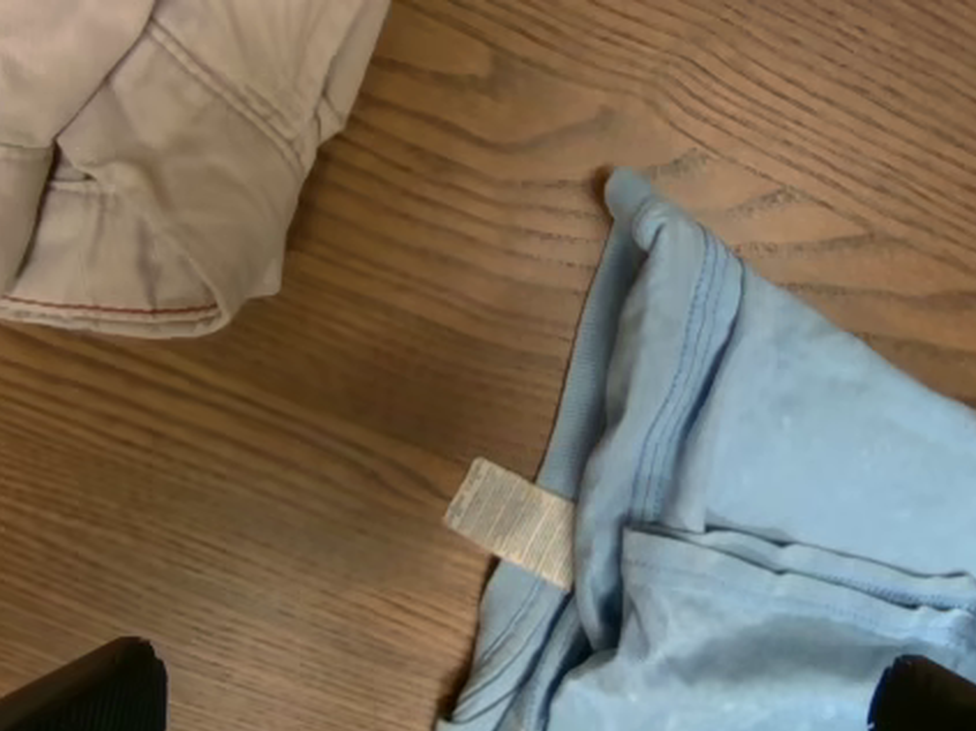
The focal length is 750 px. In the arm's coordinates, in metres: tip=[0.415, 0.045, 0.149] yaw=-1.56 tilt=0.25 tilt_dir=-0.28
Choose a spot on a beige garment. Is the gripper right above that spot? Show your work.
Beige garment: at (51, 148)
Where the gripper would land: (486, 419)
Error right in the image ≈ -0.099 m
Error up in the image ≈ 0.076 m
Image right, in the arm's axes = (cos(yaw), sin(yaw)) = (cos(-1.56), sin(-1.56)) = (0.011, -1.000)
Image up, in the arm's axes = (-sin(yaw), cos(yaw)) = (1.000, 0.011)
Move = error right × image right + error up × image up = -0.099 × (0.011, -1.000) + 0.076 × (1.000, 0.011) = (0.075, 0.100) m
Goal = tip + move = (0.415, 0.045) + (0.075, 0.100) = (0.490, 0.145) m
Distance to move = √(0.075² + 0.100²) = 0.125 m
Lined up (within 0.02 m)? 0.125 ≥ 0.02, so no
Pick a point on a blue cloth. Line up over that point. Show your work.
Blue cloth: at (831, 526)
Where the gripper would land: (486, 419)
Error right in the image ≈ 0.115 m
Error up in the image ≈ -0.034 m
Image right, in the arm's axes = (cos(yaw), sin(yaw)) = (cos(-1.56), sin(-1.56)) = (0.011, -1.000)
Image up, in the arm's axes = (-sin(yaw), cos(yaw)) = (1.000, 0.011)
Move = error right × image right + error up × image up = 0.115 × (0.011, -1.000) + (-0.034) × (1.000, 0.011) = (-0.033, -0.115) m
Goal = tip + move = (0.415, 0.045) + (-0.033, -0.115) = (0.382, -0.070) m
Distance to move = √((-0.033)² + (-0.115)²) = 0.120 m
Lined up to begin with (within 0.02 m)? 0.120 ≥ 0.02, so no
